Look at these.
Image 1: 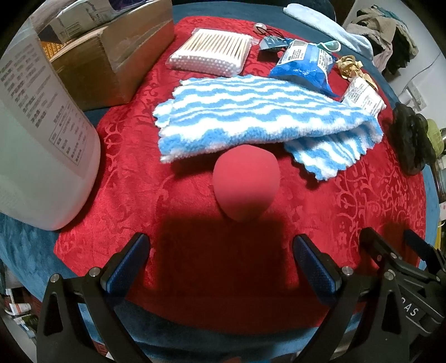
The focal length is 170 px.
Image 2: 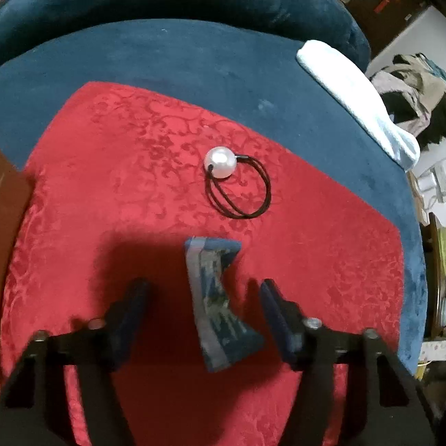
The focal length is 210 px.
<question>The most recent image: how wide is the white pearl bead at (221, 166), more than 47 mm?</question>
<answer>No</answer>
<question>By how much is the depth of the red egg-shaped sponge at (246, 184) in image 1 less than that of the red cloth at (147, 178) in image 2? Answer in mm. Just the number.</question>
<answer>59</answer>
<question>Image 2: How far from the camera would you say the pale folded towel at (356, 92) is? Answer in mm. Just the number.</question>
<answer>283</answer>
